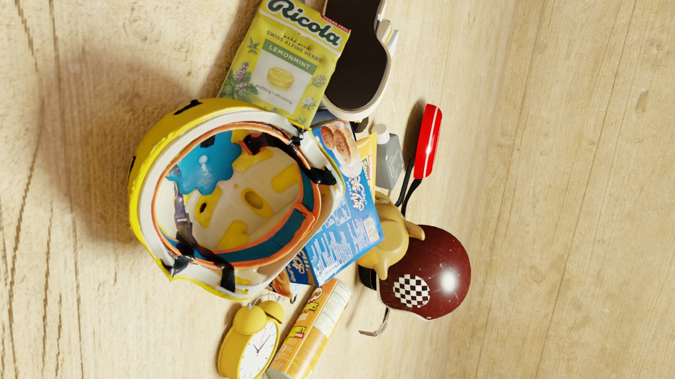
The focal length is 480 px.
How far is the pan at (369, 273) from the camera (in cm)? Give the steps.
Endpoints: (410, 158), (369, 288)
True size: about 35.6 cm
Apparent size = sqrt((410 - 369)^2 + (288 - 158)^2) = 136 px
Depth = focal length * true size / apparent size = 480 * 35.6 / 136 = 125.6 cm
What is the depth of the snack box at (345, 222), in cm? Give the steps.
Endpoints: (347, 123), (316, 286)
True size: about 24.2 cm
Apparent size = sqrt((347 - 316)^2 + (286 - 123)^2) = 166 px
Depth = focal length * true size / apparent size = 480 * 24.2 / 166 = 70.0 cm
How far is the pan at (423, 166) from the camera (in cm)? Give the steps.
Endpoints: (430, 104), (405, 215)
True size: about 32.4 cm
Apparent size = sqrt((430 - 405)^2 + (215 - 104)^2) = 114 px
Depth = focal length * true size / apparent size = 480 * 32.4 / 114 = 136.4 cm
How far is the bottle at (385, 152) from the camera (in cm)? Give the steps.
Endpoints: (385, 124), (391, 190)
True size: about 15.2 cm
Apparent size = sqrt((391 - 385)^2 + (190 - 124)^2) = 66 px
Depth = focal length * true size / apparent size = 480 * 15.2 / 66 = 110.5 cm
